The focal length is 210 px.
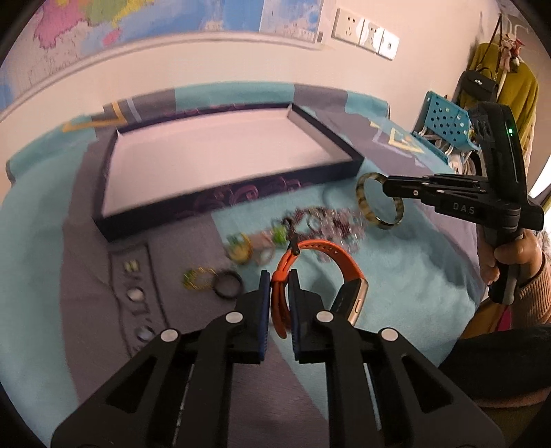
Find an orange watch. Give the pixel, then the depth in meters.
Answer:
(320,272), 0.165 meters

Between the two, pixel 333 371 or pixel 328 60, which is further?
pixel 328 60

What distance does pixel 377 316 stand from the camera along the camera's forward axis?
144mm

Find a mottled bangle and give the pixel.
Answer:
(380, 200)

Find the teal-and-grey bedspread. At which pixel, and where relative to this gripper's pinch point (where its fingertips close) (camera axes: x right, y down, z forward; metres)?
(396, 276), offset (0.112, 0.016, 0.041)

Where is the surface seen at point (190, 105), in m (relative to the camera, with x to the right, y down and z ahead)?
(-0.162, -0.219, 0.328)

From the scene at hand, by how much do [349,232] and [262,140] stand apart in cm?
17.7

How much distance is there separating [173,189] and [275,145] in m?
0.150

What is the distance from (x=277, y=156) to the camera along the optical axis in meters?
0.260

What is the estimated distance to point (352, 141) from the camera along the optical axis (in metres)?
0.334

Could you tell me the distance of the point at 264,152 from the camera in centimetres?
26.3

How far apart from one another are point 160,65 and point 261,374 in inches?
17.73

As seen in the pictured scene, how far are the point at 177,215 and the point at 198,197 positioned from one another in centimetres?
2.6

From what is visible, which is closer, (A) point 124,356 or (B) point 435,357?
(A) point 124,356

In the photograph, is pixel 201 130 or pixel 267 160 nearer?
pixel 267 160

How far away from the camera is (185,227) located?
17.2 cm

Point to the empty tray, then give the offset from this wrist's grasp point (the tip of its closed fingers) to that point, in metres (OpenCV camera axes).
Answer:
(220, 203), offset (-0.050, -0.052, 0.054)

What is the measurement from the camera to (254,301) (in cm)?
8.7

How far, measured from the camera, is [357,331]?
6.4 centimetres

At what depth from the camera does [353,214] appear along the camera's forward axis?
21.4cm

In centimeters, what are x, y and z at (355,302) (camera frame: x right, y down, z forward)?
(4.8, 4.9, 11.6)
